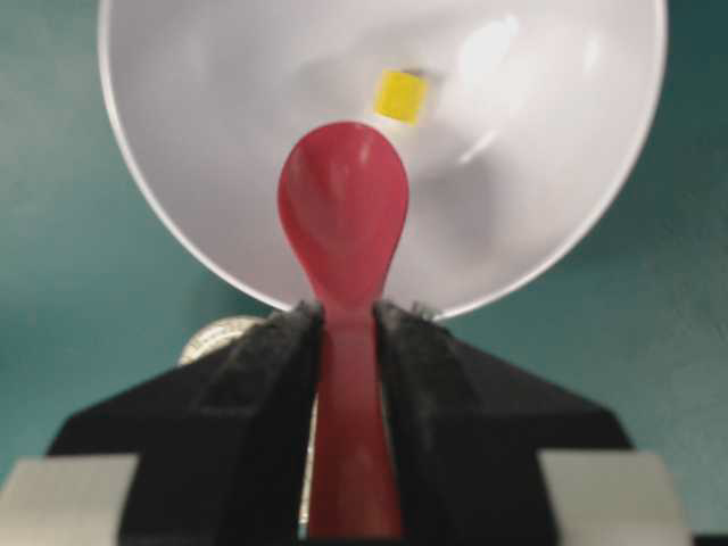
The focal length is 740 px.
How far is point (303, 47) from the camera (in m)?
0.249
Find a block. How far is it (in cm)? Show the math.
Pixel: (400, 96)
Edge pixels: (394, 119), (407, 72)
Apparent size = √((407 - 394)² + (119 - 72)²) = 49 px
True size ≈ 1.5 cm
Distance = focal length · true size / apparent size = 740 · 1.5 / 49 = 22.7 cm
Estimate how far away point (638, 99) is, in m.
0.193
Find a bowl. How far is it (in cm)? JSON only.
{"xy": [546, 149], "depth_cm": 22.0}
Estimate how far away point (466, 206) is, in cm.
23.6
